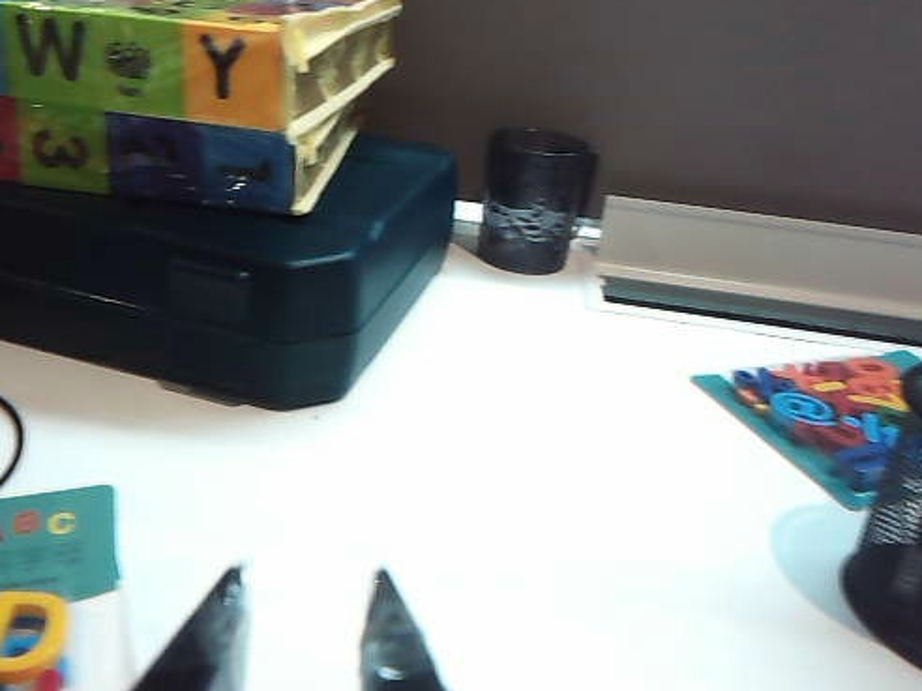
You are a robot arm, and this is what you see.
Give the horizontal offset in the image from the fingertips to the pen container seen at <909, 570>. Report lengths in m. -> It comes to 0.209 m to the right.
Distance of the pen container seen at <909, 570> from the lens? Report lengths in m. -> Depth: 0.331 m.
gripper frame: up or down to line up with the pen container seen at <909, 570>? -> You'd move down.
